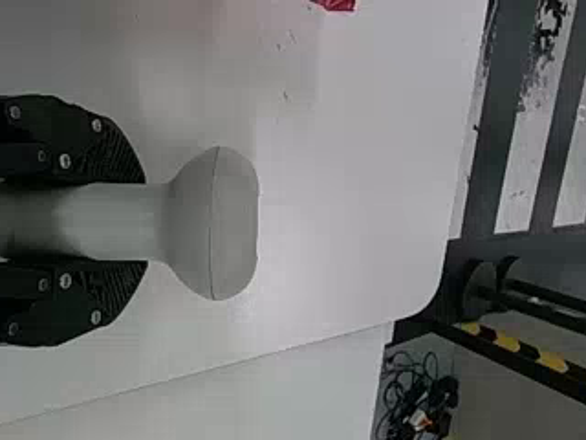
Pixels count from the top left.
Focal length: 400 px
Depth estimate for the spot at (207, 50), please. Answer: It's roughly 8.5 in from the lens.
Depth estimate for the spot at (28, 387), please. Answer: It's roughly 7.6 in from the lens.
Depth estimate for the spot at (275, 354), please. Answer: It's roughly 13.5 in from the lens.
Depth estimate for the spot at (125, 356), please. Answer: It's roughly 8.8 in from the lens.
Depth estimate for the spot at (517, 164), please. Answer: It's roughly 83.3 in from the lens.
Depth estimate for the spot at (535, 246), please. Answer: It's roughly 97.9 in from the lens.
